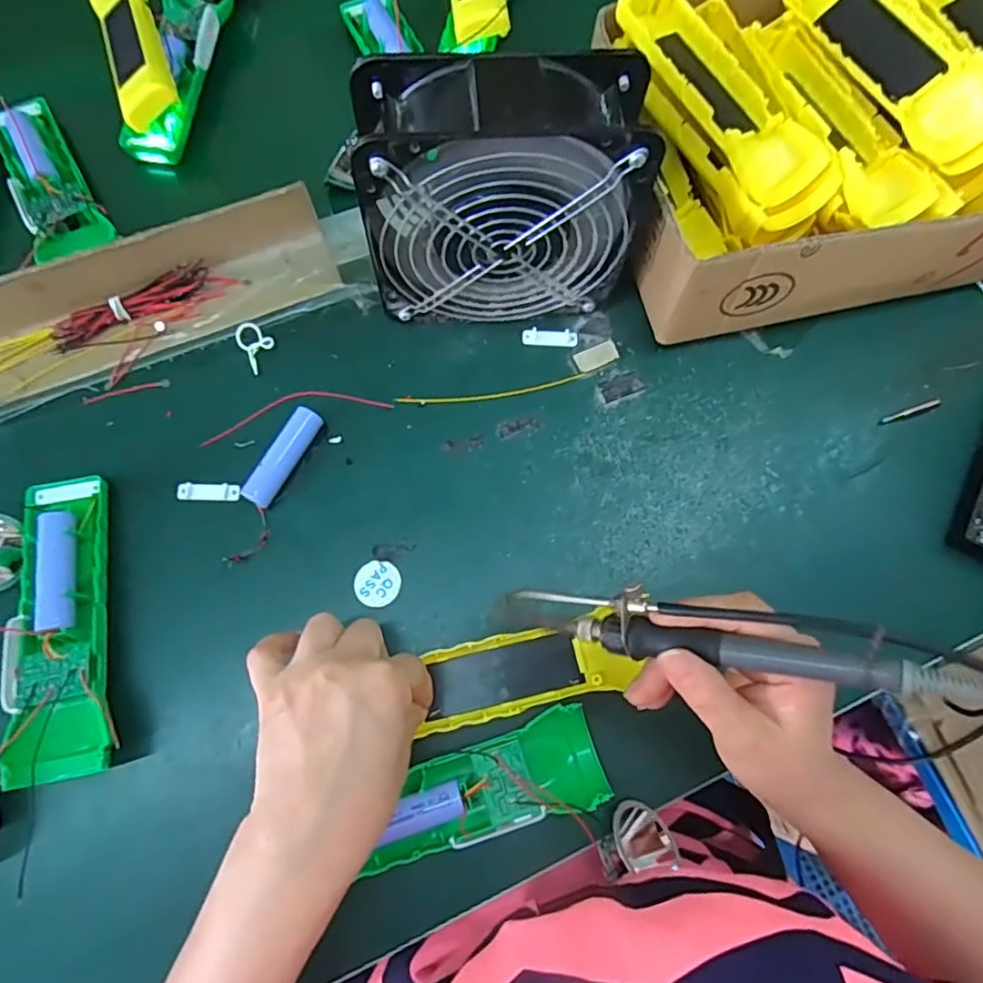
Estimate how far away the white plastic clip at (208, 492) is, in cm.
37.0
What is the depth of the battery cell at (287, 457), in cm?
37.5
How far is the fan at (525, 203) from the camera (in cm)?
35.1
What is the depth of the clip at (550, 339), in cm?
40.9
